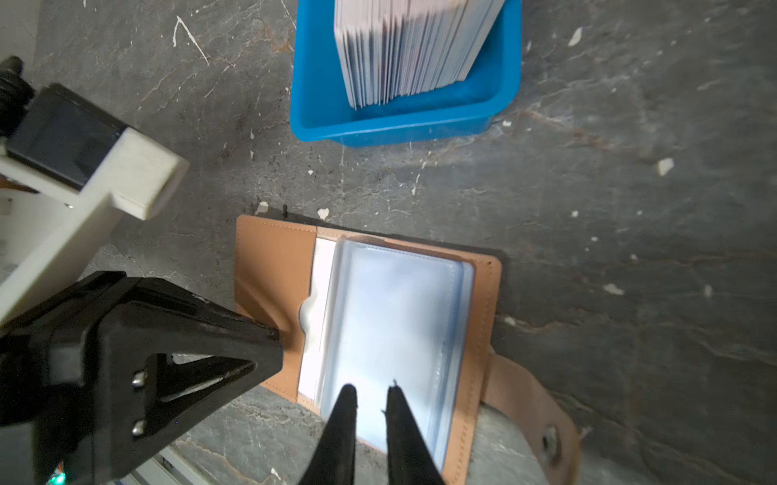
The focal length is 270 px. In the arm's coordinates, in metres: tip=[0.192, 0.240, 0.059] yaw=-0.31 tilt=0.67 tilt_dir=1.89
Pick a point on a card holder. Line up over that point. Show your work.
Card holder: pixel (273, 246)
Where the gripper would land: (414, 357)
Error right in the image ≈ -0.092 m
Error up in the image ≈ 0.054 m
Image right, in the arm's axes = (cos(yaw), sin(yaw)) = (cos(-0.31), sin(-0.31)) = (0.952, -0.305)
Image up, in the arm's axes = (-sin(yaw), cos(yaw)) = (0.305, 0.952)
Move = error right × image right + error up × image up = -0.092 × (0.952, -0.305) + 0.054 × (0.305, 0.952) = (-0.071, 0.079) m
Goal = tip + move = (0.192, 0.240) + (-0.071, 0.079) = (0.121, 0.319) m
Distance to move = √((-0.071)² + 0.079²) = 0.106 m
Lined up to begin with (within 0.02 m)? 0.106 ≥ 0.02, so no
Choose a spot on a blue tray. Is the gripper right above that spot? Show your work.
Blue tray: pixel (454, 110)
Where the gripper would land: (414, 357)
Error right in the image ≈ 0.027 m
Error up in the image ≈ 0.097 m
Image right, in the arm's axes = (cos(yaw), sin(yaw)) = (cos(-0.31), sin(-0.31)) = (0.952, -0.305)
Image up, in the arm's axes = (-sin(yaw), cos(yaw)) = (0.305, 0.952)
Move = error right × image right + error up × image up = 0.027 × (0.952, -0.305) + 0.097 × (0.305, 0.952) = (0.055, 0.084) m
Goal = tip + move = (0.192, 0.240) + (0.055, 0.084) = (0.247, 0.324) m
Distance to move = √(0.055² + 0.084²) = 0.100 m
Lined up (within 0.02 m)? 0.100 ≥ 0.02, so no
